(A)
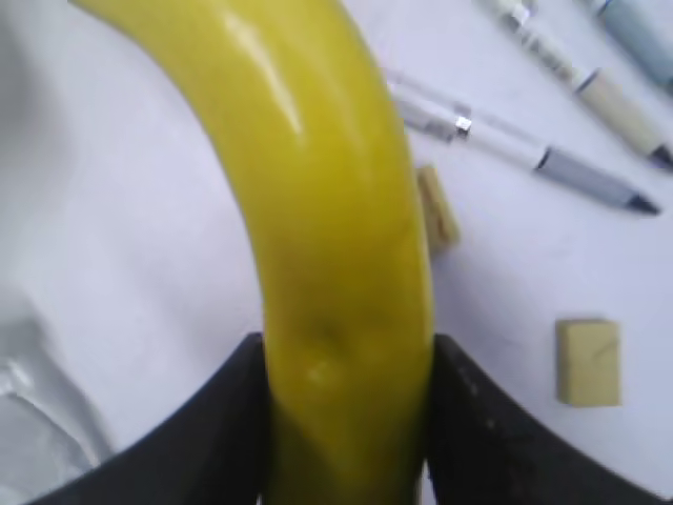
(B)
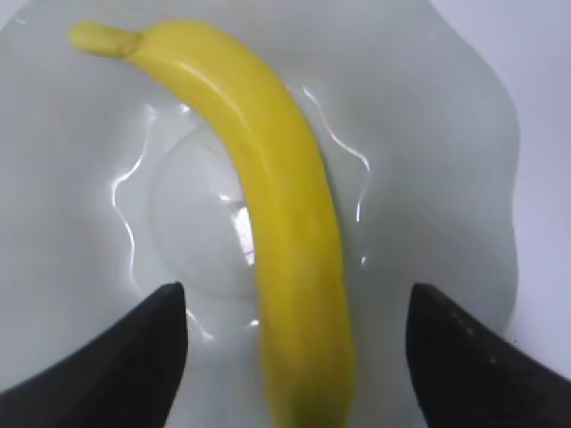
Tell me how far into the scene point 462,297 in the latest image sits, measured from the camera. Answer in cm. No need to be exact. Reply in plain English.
About 16 cm from the camera.

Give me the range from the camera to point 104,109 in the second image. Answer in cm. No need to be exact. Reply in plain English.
Somewhere near 20 cm.

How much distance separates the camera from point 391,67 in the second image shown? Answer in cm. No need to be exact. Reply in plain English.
Its depth is about 17 cm.

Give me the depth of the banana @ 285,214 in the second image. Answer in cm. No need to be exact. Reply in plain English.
Its depth is about 17 cm.

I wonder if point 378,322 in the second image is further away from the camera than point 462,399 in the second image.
yep

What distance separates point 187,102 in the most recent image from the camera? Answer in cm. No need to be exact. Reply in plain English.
About 18 cm from the camera.

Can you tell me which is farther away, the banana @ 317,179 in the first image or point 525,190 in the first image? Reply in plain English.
Probably point 525,190 in the first image.

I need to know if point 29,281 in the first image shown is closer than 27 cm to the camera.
yep

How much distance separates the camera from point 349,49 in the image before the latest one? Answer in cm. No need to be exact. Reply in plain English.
It's 8 cm away.

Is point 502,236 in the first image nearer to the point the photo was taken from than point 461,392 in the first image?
nope

